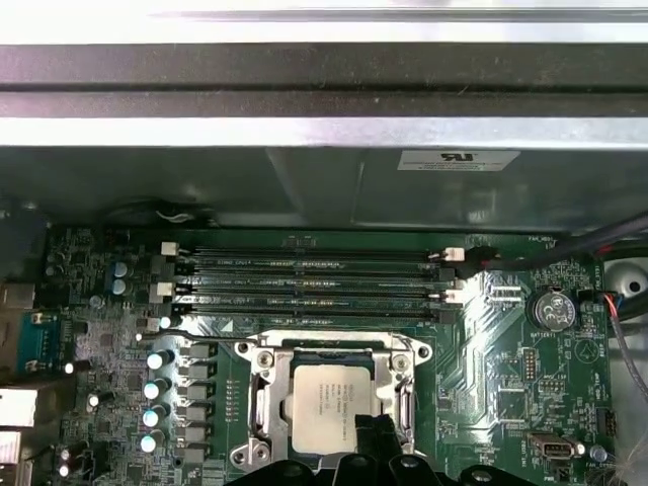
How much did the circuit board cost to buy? The photo doesn't show what the board cost, so I can't tell.
Has the socket @ 286,425 got more than 260 millimetres of space between it and the camera? (Y/N) N.
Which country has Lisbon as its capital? Portugal.
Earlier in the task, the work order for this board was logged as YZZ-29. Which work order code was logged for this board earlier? The work order was logged as YZZ-29.
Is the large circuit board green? Yes, it's green.
the depth at the spot at pixel 331,446? Around 196 millimetres.
The spot at pixel 359,353 is how far from the camera? It's roughly 204 millimetres from the lens.
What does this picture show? A green computer motherboard inside a metal case, with a processor in its socket, memory slots above it, a round battery to the right, and a black gripper reaching in from the bottom edge.
